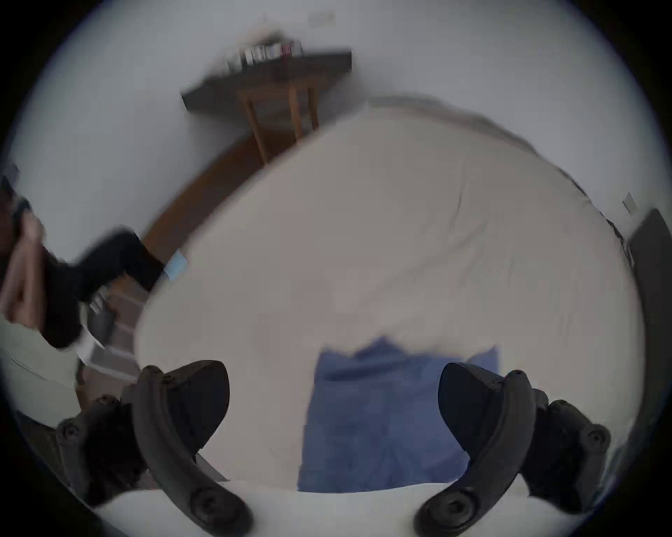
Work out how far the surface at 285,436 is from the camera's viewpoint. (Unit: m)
Approx. 0.187m.
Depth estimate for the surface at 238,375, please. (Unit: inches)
Approx. 8.9in.
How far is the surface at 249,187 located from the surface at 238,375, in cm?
Approx. 39.4cm.
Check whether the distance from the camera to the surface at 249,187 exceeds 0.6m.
Nope.
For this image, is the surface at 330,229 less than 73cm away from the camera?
Yep.
